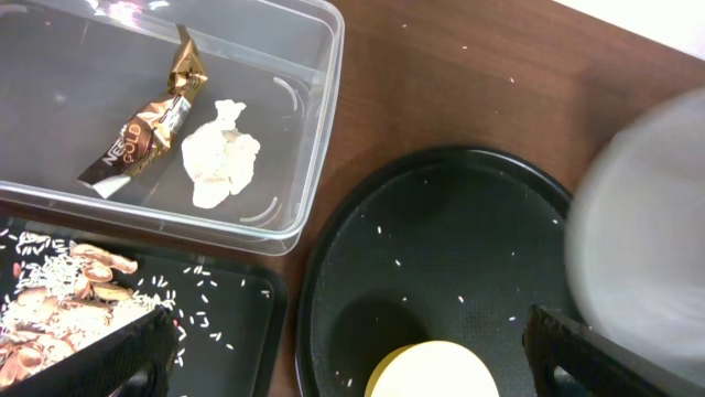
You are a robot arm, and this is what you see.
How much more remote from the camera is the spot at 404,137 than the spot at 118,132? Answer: 77 mm
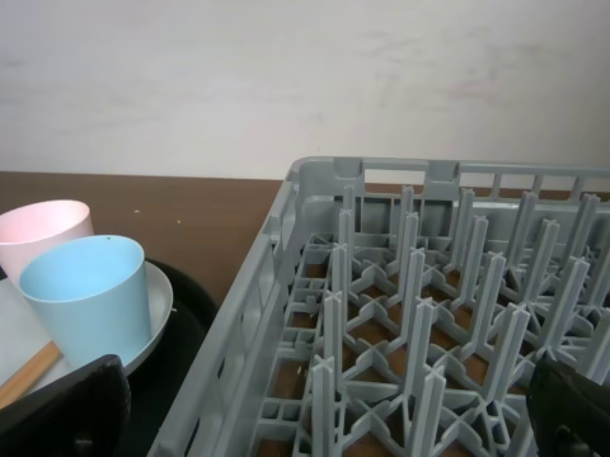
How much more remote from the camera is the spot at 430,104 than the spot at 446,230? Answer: 112 mm
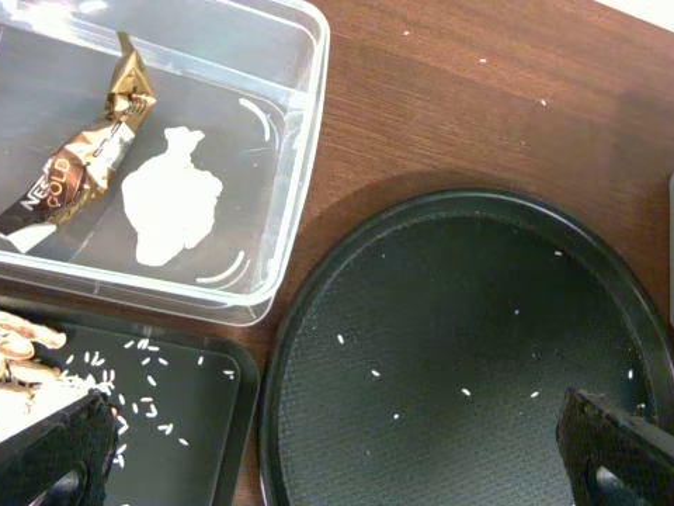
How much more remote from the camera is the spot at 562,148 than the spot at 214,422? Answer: 129 mm
